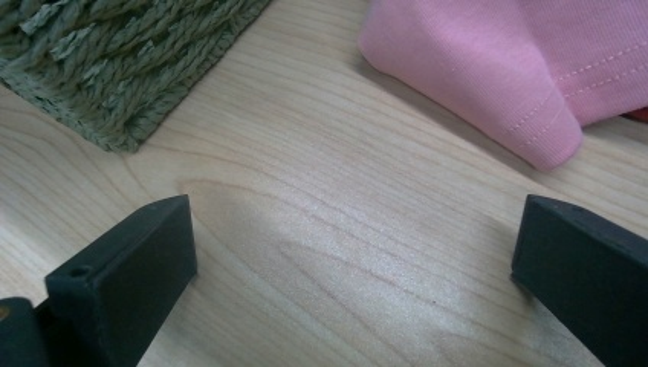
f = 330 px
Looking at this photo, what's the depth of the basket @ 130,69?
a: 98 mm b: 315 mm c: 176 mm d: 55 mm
a
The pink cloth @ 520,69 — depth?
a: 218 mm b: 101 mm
b
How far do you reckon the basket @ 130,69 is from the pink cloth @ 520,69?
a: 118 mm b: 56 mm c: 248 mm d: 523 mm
a
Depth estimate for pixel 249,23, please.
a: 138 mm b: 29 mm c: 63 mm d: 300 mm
a
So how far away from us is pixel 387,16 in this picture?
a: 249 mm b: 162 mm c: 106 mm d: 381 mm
c
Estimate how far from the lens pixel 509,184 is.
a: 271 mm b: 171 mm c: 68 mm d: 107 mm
d
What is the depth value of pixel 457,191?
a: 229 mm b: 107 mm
b
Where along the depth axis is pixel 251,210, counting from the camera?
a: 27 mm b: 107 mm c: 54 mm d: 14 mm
b
